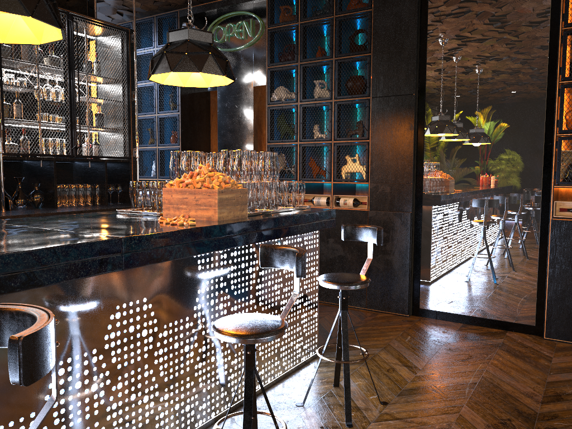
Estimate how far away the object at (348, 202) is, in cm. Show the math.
Opposite edges: (333, 201), (367, 202)
Actual size ≈ 36.8 cm
Size in pixels = sqrt((367 - 333)^2 + (202 - 201)^2) = 34 px
Focal length ≈ 500 px
Distance = focal length * actual size / size in pixels = 500 * 36.8 / 34 = 541.2 cm
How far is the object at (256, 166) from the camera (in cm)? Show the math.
Opposite edges: (255, 151), (256, 181)
Actual size ≈ 21.9 cm
Size in pixels = sqrt((256 - 255)^2 + (181 - 151)^2) = 30 px
Distance = focal length * actual size / size in pixels = 500 * 21.9 / 30 = 365.0 cm
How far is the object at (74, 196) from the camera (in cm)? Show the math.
Opposite edges: (73, 184), (73, 206)
Actual size ≈ 23.5 cm
Size in pixels = 206 - 184 = 22 px
Distance = focal length * actual size / size in pixels = 500 * 23.5 / 22 = 534.1 cm
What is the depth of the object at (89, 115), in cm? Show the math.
Opposite edges: (88, 100), (88, 126)
Actual size ≈ 29.4 cm
Size in pixels = 126 - 100 = 26 px
Distance = focal length * actual size / size in pixels = 500 * 29.4 / 26 = 565.4 cm
